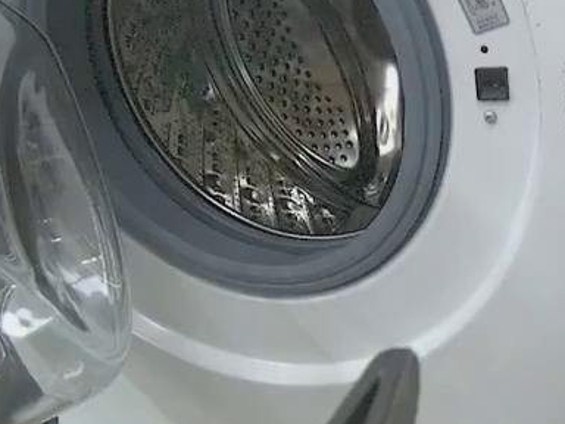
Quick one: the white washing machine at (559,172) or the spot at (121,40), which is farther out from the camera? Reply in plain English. The spot at (121,40), I'd say.
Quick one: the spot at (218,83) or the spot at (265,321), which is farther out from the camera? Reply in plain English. The spot at (218,83), I'd say.
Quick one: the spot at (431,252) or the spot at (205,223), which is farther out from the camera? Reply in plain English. The spot at (205,223), I'd say.
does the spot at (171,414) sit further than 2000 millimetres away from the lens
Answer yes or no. No
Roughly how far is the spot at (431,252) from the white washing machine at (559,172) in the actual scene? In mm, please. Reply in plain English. Around 129 millimetres, point to point.
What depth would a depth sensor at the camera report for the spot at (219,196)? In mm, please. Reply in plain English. 764 millimetres, roughly.
